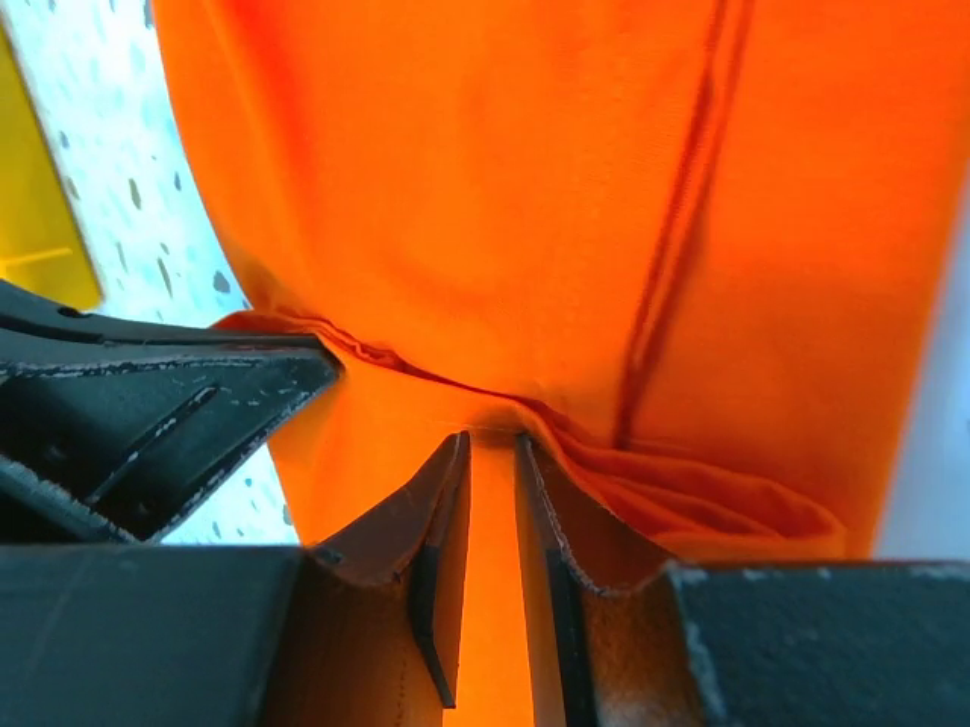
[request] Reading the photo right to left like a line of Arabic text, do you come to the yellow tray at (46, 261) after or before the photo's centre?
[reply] after
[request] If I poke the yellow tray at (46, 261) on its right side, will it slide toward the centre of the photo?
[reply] no
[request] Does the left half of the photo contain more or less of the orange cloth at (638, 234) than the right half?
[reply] less
